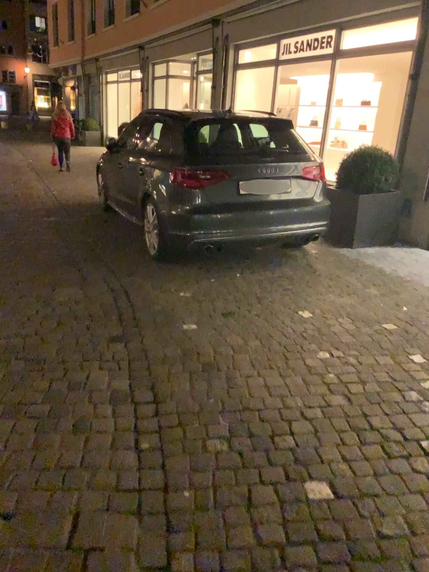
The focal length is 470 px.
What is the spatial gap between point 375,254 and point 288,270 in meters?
1.17

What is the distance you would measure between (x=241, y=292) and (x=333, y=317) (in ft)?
2.55

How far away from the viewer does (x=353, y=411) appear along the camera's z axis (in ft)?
7.56

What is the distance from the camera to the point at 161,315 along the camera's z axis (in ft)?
11.1

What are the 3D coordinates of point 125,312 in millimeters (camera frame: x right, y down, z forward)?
(-630, 235, 3377)

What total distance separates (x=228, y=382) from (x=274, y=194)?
85.0 inches

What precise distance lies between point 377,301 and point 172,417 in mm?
2126

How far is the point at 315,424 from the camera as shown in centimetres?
220

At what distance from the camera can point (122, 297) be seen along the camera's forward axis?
3.66 meters

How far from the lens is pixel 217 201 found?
405 centimetres

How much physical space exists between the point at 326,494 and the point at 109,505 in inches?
31.8

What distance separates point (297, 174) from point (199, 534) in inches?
132

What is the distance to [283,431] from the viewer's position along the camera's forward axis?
2148 millimetres

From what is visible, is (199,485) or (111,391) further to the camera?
(111,391)

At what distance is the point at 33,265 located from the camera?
4.25 meters

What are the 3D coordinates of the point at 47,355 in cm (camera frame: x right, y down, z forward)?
(-96, 43, 272)

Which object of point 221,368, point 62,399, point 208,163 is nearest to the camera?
point 62,399

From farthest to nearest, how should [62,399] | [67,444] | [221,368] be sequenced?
[221,368] → [62,399] → [67,444]

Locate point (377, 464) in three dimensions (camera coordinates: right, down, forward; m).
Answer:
(0.67, 0.76, 1.95)

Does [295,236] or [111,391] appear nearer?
[111,391]

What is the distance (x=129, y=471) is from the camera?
74.1 inches

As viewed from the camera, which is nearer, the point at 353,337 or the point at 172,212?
the point at 353,337

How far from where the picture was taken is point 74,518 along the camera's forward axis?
1.64m
